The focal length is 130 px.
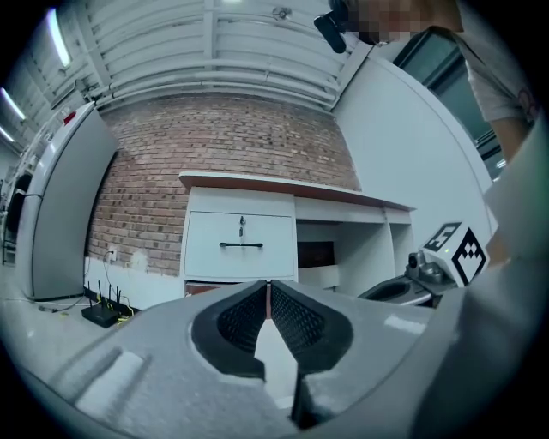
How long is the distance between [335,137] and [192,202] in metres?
1.87

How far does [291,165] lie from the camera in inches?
45.15

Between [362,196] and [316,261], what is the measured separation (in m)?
0.65

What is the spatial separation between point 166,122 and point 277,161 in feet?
4.34

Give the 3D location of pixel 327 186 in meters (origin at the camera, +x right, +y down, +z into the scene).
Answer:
(0.181, -0.094, 0.388)

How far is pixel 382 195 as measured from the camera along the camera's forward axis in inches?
40.64

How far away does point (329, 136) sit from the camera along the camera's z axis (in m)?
1.44

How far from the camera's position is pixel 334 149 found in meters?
1.37

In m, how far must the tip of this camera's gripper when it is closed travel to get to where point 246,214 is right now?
0.28

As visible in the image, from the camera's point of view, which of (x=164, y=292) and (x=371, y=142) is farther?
(x=371, y=142)

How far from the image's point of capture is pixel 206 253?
12.43 inches

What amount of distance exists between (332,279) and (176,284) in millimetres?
1052

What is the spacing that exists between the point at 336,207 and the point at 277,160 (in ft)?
2.74

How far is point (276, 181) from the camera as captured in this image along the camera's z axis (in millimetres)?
352

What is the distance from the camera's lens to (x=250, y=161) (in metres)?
1.06

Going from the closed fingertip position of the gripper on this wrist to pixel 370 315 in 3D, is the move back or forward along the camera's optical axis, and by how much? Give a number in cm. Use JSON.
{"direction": "back", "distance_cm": 7.0}

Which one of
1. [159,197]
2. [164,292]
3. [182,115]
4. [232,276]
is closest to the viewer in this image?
[232,276]

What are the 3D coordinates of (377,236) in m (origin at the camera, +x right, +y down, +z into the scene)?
(0.556, 0.106, 0.561)

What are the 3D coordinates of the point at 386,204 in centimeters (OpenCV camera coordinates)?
(54.6, -5.4, 48.9)

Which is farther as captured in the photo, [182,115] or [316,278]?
[182,115]

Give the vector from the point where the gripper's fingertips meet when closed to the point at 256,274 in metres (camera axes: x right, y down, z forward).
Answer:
(-0.047, 0.105, 0.219)

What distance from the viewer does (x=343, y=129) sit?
1524 millimetres

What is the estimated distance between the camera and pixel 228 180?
0.34 meters

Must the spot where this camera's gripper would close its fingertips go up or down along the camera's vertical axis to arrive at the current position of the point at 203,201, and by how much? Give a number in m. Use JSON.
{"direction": "up", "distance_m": 0.095}

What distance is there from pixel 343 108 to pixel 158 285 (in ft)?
9.46

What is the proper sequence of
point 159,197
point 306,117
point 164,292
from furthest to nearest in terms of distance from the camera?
point 306,117
point 159,197
point 164,292

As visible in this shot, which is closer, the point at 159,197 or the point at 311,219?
the point at 311,219
